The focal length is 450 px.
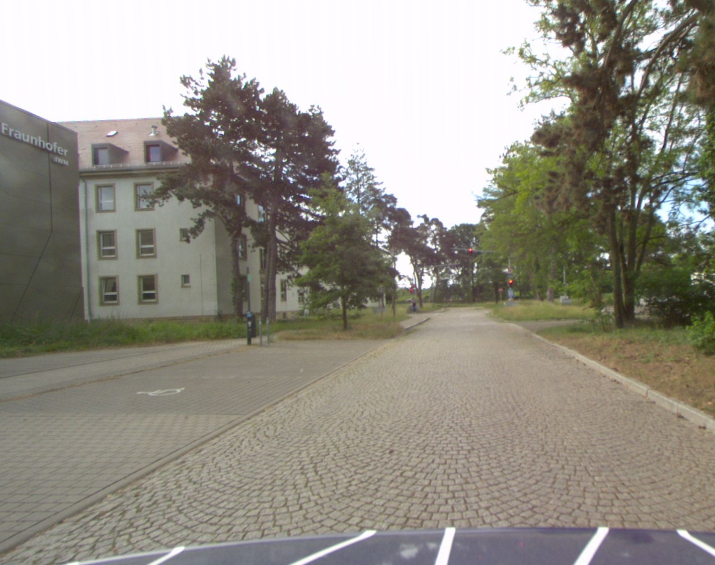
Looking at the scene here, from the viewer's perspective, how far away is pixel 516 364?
10736mm

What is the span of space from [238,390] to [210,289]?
27.5 m

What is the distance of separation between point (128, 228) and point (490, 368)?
34.5 meters

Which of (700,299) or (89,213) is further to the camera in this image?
(89,213)

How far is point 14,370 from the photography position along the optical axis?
14415 mm

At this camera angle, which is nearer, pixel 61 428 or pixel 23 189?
pixel 61 428

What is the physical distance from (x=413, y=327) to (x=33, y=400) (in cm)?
2020

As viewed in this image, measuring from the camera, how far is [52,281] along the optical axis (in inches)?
922

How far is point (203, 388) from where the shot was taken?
10.7 meters

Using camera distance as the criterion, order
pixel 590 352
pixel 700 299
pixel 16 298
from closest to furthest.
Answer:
pixel 590 352, pixel 700 299, pixel 16 298

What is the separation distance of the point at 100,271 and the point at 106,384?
30.1 meters

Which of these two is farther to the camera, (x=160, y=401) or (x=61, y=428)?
(x=160, y=401)

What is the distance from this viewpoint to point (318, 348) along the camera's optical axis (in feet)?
59.7

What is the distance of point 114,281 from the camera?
40632 mm

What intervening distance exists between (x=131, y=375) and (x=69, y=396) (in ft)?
7.84

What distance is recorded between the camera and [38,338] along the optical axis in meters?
18.6

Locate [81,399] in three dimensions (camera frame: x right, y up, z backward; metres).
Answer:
(-5.18, -2.31, -10.13)

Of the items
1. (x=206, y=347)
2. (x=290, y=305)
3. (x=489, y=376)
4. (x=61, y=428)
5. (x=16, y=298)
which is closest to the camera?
(x=61, y=428)

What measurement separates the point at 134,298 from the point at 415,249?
4145 centimetres

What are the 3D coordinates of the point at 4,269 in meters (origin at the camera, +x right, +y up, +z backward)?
(-13.51, 0.44, -21.45)

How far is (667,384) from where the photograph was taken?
6484mm

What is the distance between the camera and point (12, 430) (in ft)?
25.6

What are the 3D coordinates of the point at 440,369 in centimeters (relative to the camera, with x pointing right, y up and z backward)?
(210, -210, -1064)
